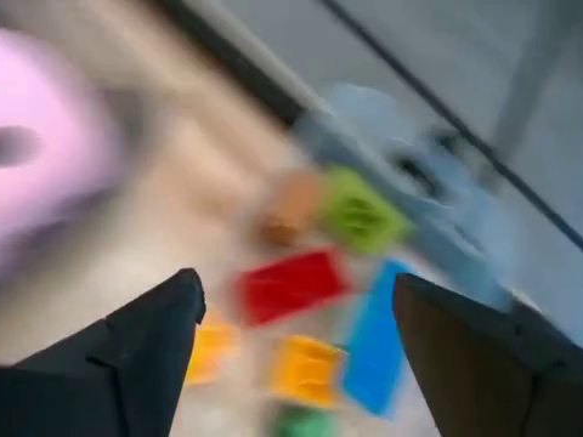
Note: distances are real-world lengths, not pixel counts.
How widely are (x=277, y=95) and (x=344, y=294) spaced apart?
0.148 m

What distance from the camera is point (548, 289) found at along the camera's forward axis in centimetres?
173.5

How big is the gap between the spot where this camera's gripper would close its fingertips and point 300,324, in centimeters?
13.6

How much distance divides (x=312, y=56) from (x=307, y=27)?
14.5 cm

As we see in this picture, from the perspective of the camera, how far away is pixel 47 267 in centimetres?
19.9

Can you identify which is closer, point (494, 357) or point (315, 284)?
point (494, 357)

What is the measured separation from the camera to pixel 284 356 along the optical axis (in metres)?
0.220

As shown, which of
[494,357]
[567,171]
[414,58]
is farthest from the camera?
[567,171]

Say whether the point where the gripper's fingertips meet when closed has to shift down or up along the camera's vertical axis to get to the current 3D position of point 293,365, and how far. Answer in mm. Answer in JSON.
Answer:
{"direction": "down", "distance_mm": 63}

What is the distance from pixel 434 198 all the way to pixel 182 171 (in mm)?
170

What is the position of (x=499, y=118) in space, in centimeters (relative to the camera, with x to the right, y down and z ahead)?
(100.9, -48.8, 200.6)

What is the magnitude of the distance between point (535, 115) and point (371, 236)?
7.532 ft

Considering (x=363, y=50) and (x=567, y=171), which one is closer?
(x=363, y=50)

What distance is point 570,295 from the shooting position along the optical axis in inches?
70.30

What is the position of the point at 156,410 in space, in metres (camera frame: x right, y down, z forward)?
(-0.026, 0.037, 0.074)

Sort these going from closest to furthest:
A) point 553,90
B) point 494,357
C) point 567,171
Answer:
point 494,357 < point 567,171 < point 553,90

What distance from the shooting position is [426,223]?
0.286 m

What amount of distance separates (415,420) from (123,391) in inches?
9.84

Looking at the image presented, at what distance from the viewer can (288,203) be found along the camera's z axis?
24.0 centimetres

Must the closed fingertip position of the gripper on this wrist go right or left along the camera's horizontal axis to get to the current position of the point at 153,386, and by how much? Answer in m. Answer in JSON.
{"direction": "left", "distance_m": 0.028}

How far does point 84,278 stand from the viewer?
0.675 feet

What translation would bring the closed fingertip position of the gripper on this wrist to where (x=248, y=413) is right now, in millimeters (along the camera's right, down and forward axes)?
(-25, 86, 102)

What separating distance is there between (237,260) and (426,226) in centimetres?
13.7

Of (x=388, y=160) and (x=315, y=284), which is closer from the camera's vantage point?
(x=315, y=284)

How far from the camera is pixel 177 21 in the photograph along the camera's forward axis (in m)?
0.282

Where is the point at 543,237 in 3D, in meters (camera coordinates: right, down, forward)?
(1.112, 0.084, 1.836)

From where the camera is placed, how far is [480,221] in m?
0.292
